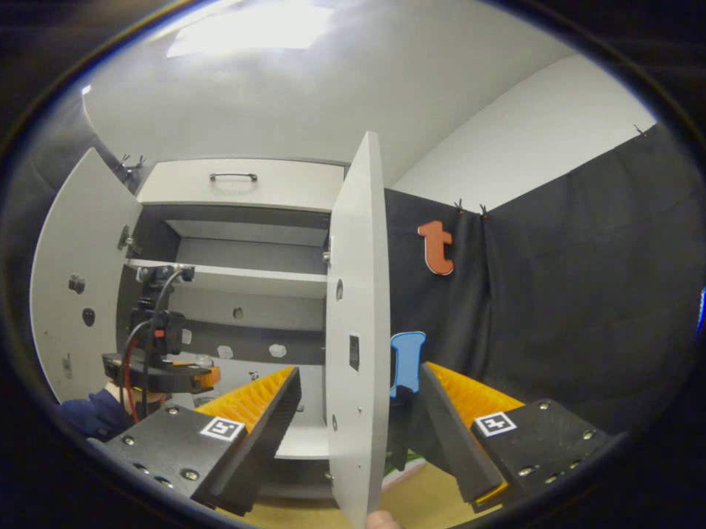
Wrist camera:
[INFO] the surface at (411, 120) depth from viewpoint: 1966 mm.
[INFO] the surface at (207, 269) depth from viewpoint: 404 mm.
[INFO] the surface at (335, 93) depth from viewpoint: 1601 mm.
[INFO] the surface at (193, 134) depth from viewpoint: 1733 mm.
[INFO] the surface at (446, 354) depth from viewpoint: 836 mm.
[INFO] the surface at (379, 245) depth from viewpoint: 207 mm.
